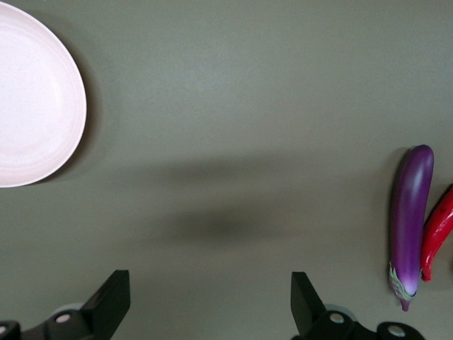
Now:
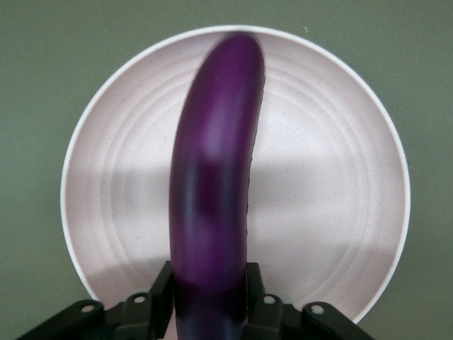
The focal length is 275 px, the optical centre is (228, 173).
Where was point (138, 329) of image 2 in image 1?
on the gripper
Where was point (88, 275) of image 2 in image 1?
out of view
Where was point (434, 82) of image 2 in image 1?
[116, 35]
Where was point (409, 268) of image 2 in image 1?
[113, 139]
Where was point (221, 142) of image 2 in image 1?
out of view
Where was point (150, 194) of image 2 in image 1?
out of view
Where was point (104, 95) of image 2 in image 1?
out of view
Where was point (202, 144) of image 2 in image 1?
out of view
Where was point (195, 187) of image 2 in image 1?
out of view
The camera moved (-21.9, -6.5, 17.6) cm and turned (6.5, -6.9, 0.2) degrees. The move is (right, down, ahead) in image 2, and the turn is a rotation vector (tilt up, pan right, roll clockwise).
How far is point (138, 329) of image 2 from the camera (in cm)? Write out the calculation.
In image 1: it moves with the camera, so can't triangulate
Estimated depth ≈ 9.0 cm
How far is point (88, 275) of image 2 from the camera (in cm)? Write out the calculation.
In image 1: out of view, so can't triangulate
Estimated depth ≈ 16.0 cm
